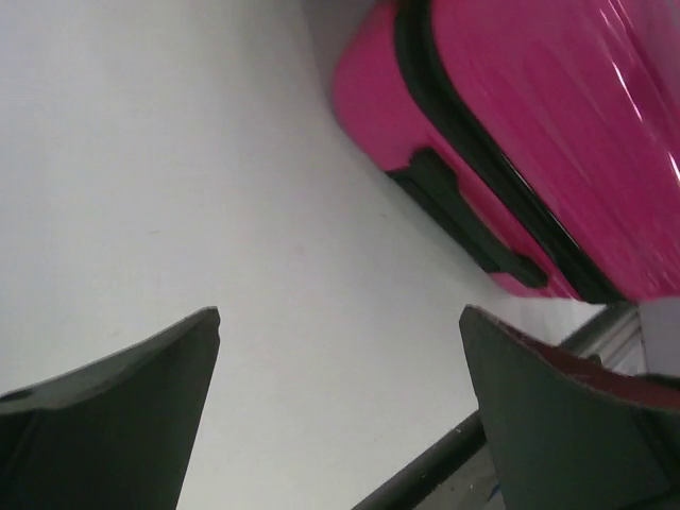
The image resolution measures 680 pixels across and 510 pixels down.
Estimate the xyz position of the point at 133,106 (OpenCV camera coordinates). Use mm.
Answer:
(-130, -96, 272)

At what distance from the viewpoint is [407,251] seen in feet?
1.410

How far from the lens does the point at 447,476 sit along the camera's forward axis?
1.457 ft

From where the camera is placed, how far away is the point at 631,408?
0.060 meters

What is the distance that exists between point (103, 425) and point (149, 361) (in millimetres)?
20

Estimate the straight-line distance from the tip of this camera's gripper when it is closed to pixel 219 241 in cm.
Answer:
17.7

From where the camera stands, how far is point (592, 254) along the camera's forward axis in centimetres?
38.1

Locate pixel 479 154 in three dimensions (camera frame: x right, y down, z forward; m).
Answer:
(0.113, -0.079, 0.328)

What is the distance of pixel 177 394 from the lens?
0.375 ft

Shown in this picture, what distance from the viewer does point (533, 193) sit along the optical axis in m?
0.345

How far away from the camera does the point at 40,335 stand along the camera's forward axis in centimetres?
23.5

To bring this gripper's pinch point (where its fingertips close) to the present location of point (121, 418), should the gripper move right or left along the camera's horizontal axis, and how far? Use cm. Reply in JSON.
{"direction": "left", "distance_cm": 4.2}

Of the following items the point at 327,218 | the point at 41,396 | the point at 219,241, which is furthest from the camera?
the point at 327,218

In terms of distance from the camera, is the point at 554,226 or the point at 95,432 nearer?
the point at 95,432

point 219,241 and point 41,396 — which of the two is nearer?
point 41,396

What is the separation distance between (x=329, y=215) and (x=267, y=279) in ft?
0.275

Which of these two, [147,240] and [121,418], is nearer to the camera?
[121,418]

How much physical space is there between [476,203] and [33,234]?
327mm

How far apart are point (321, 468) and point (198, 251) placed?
20.6 cm

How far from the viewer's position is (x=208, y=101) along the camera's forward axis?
30.4 cm

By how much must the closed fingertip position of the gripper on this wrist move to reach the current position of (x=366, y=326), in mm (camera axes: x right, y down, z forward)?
(30, 47, 238)

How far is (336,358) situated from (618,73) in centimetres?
28.6

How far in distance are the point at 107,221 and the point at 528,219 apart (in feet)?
1.076

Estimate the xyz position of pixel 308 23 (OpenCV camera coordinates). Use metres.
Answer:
(-0.022, -0.200, 0.362)

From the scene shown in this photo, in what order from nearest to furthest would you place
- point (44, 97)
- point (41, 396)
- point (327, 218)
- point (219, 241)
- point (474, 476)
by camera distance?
point (41, 396) < point (44, 97) < point (219, 241) < point (327, 218) < point (474, 476)

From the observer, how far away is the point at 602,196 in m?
0.327

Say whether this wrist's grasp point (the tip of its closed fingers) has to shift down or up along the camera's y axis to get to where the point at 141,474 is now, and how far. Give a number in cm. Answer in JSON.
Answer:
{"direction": "down", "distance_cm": 3.1}
